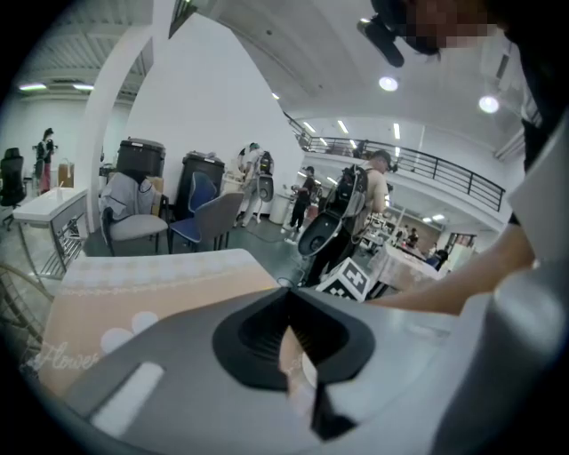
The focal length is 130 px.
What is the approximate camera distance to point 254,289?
0.37m

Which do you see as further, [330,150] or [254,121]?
[330,150]

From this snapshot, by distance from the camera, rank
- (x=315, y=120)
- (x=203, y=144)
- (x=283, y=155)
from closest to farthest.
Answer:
(x=203, y=144) → (x=283, y=155) → (x=315, y=120)

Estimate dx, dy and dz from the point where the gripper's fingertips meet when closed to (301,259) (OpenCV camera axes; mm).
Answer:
(258, 517, 1995)

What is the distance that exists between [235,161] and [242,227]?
4.353ft

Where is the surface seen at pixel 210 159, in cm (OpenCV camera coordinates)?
(-94.0, -80.6, 145.9)

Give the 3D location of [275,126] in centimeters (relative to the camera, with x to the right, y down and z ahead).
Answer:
(-23.3, -223.1, 267.9)

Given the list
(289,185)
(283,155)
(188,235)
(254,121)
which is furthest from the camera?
(289,185)

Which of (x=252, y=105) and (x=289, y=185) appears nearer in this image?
(x=252, y=105)

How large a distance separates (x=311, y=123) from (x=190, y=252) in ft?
29.01

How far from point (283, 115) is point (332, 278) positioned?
11.961 feet

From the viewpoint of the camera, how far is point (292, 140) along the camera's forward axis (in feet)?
10.59

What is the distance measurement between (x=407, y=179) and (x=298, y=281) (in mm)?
4638

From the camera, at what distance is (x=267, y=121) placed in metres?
2.48

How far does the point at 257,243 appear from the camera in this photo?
2097 mm

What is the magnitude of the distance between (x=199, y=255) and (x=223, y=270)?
107 millimetres

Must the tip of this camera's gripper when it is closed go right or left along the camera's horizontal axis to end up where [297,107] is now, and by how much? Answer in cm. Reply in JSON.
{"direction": "right", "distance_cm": 66.7}

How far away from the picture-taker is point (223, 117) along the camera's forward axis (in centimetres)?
187.7

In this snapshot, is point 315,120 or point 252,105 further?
point 315,120

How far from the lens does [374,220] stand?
13.427 ft

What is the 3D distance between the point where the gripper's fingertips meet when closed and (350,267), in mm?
173

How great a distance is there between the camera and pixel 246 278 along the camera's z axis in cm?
40.0

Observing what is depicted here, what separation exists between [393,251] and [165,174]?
326.8 cm

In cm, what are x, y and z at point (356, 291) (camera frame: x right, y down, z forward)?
(11.5, 11.2, 19.0)

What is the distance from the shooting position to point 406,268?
91.6 cm

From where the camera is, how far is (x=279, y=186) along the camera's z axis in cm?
355.3

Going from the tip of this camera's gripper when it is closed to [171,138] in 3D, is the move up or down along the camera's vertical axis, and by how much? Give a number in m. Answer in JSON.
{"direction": "up", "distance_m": 1.369}
